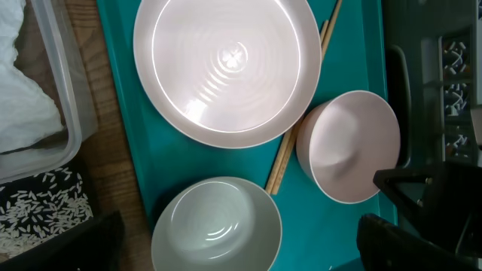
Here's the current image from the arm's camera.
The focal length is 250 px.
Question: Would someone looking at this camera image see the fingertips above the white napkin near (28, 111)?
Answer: no

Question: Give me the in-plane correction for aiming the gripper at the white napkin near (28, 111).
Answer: 7 inches left, 0 inches up

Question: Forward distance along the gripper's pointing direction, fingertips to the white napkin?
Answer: 5 inches

